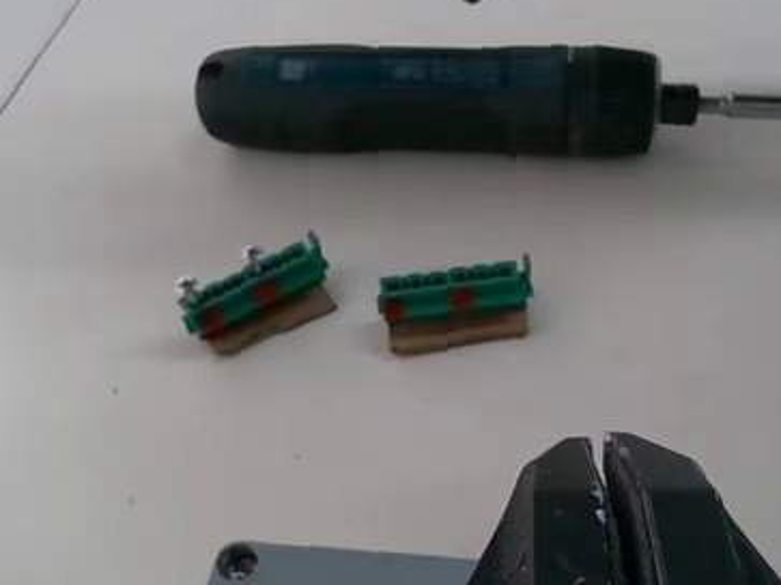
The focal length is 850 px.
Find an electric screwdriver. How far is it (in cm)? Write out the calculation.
Pixel: (575, 102)
Edge pixels: (516, 48), (516, 153)
Span in the image = 153 - 48 = 105 px
True span ~ 3.5 cm
Depth = focal length * true span / span in the image = 850 * 3.5 / 105 = 28.3 cm
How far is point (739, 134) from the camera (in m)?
0.33
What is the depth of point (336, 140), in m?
0.30
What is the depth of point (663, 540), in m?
0.07
